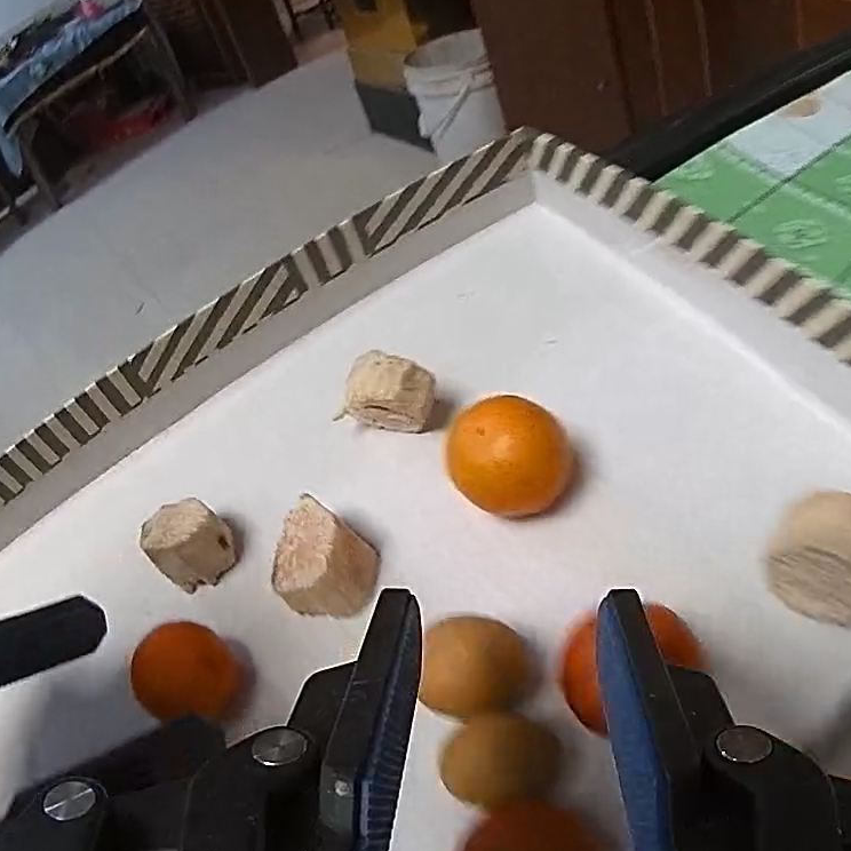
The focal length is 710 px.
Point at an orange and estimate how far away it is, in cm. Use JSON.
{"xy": [506, 450], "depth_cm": 18.4}
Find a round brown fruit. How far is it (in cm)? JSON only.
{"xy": [532, 848], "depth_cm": 12.2}
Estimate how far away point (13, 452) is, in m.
0.22
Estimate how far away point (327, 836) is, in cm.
6.8
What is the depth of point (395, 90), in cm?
202.5
